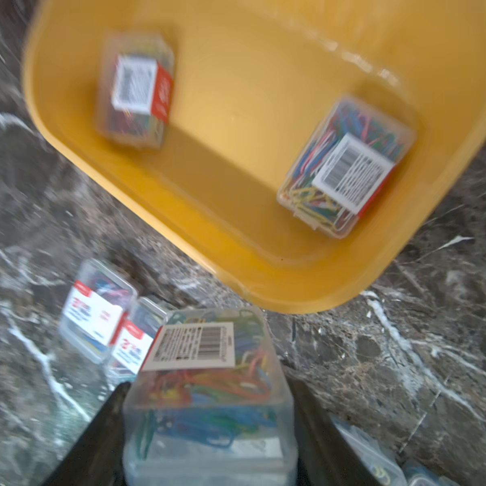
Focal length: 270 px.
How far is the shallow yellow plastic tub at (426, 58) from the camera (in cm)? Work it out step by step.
Actual size ≈ 20.8 cm
Edge pixels: (67, 156), (472, 156)
Apparent size = 472 - 67 = 405 px
Distance from the camera = focal length × actual size / apparent size = 270 × 20.8 / 405 = 13.9 cm
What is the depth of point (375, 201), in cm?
16.3
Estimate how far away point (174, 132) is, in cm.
21.6
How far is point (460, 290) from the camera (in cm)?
17.1
